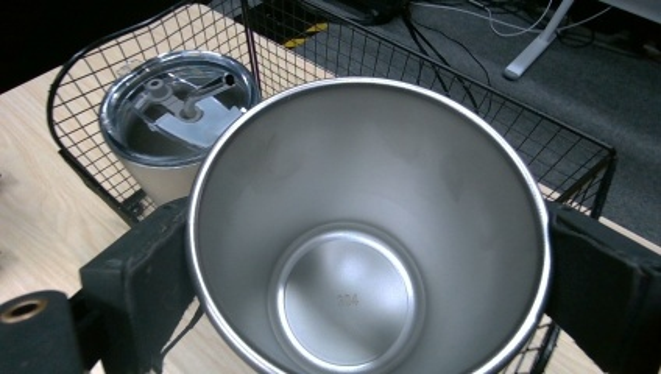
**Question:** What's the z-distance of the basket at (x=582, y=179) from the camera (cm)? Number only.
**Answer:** 22.4

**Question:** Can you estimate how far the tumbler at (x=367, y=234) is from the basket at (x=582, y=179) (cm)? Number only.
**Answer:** 18.4

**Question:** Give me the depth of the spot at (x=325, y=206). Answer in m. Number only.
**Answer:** 0.120

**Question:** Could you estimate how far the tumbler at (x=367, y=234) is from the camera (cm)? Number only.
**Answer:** 12.6

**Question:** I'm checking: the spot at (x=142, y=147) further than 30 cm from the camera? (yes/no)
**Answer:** No

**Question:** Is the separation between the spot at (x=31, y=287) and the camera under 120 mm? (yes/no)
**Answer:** No

